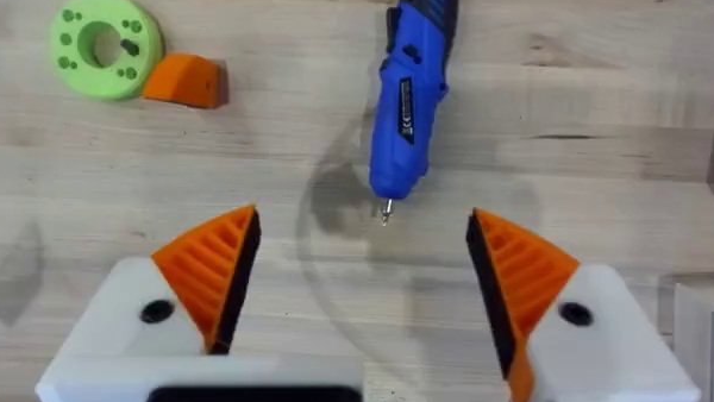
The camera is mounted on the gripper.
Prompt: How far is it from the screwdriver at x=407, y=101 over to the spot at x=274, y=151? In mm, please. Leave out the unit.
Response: 128

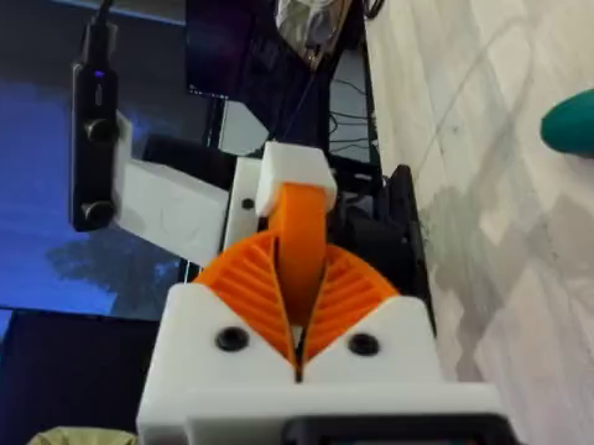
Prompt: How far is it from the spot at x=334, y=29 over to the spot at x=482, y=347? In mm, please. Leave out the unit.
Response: 1140

